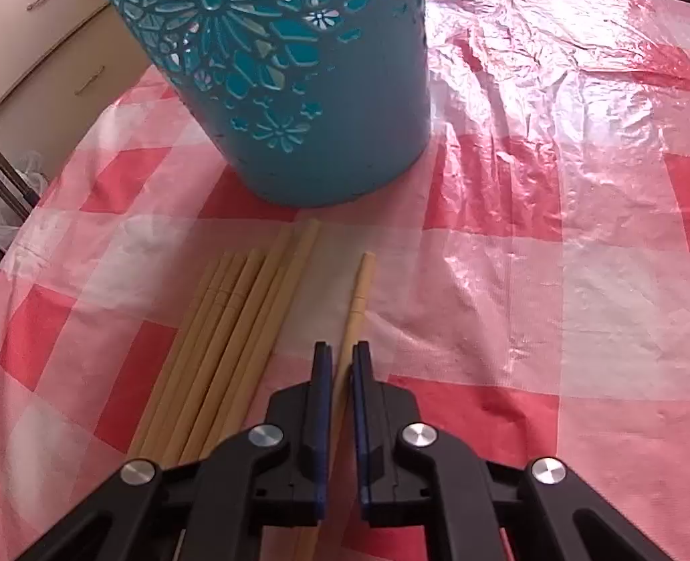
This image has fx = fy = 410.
Estimate the distance from the camera to pixel <321, 458>. Tell me briefly. Pixel <321, 458> is at a depth of 7.8 cm.
Camera-to-pixel <317, 386> range? Tell me briefly. The camera sees pixel <317, 386> at a depth of 10.1 cm.
Next, the distance between pixel <317, 386> and pixel <142, 136>. Answer in a sentence. Pixel <142, 136> lies at a distance from pixel <317, 386> of about 24.2 cm.
I want to know how far pixel <558, 3> is from pixel <321, 458>. Tell me briefly. Pixel <558, 3> and pixel <321, 458> are 32.2 cm apart.
how far apart pixel <57, 53> and pixel <202, 486>
Answer in a sentence. Measured point to point, pixel <57, 53> and pixel <202, 486> are 133.0 cm apart.
